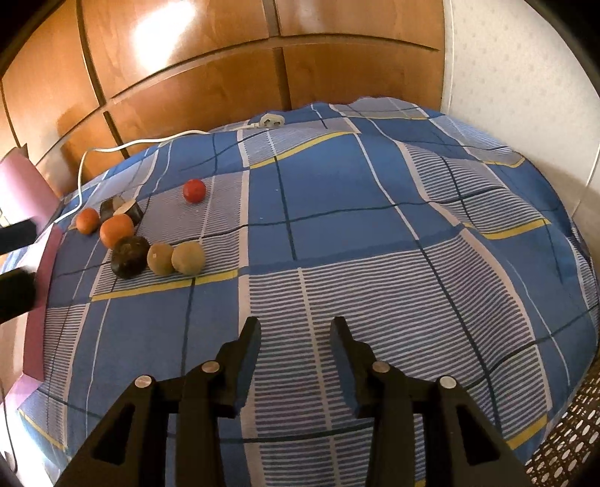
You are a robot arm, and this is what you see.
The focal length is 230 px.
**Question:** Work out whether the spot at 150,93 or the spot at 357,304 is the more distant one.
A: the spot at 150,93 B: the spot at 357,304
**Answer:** A: the spot at 150,93

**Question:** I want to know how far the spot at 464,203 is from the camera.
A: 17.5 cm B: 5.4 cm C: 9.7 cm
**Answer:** A: 17.5 cm

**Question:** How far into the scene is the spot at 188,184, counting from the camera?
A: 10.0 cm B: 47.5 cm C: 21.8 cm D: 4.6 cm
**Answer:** C: 21.8 cm

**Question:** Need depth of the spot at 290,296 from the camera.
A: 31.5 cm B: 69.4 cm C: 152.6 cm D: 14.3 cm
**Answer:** D: 14.3 cm

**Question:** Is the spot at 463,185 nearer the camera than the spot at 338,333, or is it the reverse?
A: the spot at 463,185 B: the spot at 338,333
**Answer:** B: the spot at 338,333

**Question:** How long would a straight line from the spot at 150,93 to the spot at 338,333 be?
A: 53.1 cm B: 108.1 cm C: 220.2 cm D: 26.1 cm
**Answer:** A: 53.1 cm

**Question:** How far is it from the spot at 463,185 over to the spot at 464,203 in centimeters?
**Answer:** 1.8 cm

